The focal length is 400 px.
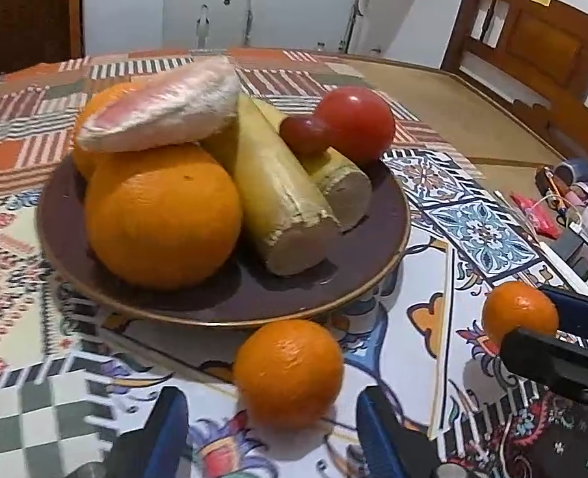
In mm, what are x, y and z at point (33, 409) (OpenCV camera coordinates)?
(-98, 60, 116)

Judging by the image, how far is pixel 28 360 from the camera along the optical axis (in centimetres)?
13.2

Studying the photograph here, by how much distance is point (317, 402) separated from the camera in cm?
11.5

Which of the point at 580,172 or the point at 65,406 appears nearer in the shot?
the point at 65,406

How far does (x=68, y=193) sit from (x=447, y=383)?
0.687ft

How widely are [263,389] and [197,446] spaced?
0.116 ft

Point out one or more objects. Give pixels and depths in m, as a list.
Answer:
- dark brown round plate [207, 301]: 0.152 m

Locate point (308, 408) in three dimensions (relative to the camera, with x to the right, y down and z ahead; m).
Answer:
(0.005, 0.051, 0.114)

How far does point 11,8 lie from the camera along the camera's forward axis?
1.663 metres

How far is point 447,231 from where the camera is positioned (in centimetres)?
24.6

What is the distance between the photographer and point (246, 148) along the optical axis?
176 millimetres

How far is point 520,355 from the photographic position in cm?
12.3

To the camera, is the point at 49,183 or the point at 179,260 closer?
the point at 179,260

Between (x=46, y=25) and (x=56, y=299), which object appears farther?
(x=46, y=25)

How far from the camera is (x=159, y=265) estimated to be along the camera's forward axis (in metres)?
0.133

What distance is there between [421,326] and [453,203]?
5.07 inches

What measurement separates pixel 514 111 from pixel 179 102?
149.6 centimetres

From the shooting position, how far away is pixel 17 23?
1745mm
